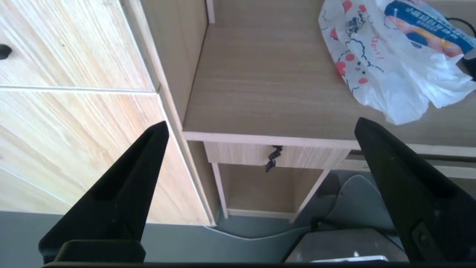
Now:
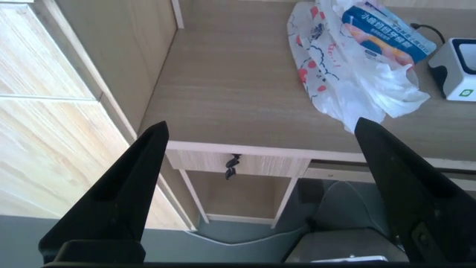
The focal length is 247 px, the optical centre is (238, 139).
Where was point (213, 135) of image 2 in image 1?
[257, 127]
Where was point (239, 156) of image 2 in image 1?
[281, 148]
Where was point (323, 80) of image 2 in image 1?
[363, 72]
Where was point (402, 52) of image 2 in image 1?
[451, 43]
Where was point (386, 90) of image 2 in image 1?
[438, 80]
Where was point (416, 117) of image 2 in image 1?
[455, 109]
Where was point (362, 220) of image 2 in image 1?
[380, 214]
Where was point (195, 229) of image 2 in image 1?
[214, 224]
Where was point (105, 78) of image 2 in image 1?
[164, 70]
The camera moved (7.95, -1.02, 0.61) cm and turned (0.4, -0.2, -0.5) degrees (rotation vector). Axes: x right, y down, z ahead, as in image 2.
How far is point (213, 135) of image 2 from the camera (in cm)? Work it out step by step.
Match in image 1: (257, 127)
Lens distortion: small
Without the rotation = (257, 127) rotated by (-0.4, 0.2, 0.5) degrees = (258, 129)
Disparity in x = 258 - 213 = 45 px
Pixels from centre = 258 - 238 = 20 px
Depth = (focal length * move right - pixels from centre * move ahead) / disparity = (247 * 7.95 - 20 * 0.61) / 45 = (1963.65 - 12.2) / 45 = 1951.45 / 45 = 43.4 cm
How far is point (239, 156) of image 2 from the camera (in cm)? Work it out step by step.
Match in image 1: (281, 148)
Lens distortion: small
Without the rotation = (281, 148) rotated by (-0.4, 0.2, 0.5) degrees = (282, 150)
Disparity in x = 282 - 239 = 43 px
Pixels from centre = 282 - 238 = 44 px
Depth = (focal length * move right - pixels from centre * move ahead) / disparity = (247 * 7.95 - 44 * 0.61) / 43 = (1963.65 - 26.84) / 43 = 1936.81 / 43 = 45.0 cm
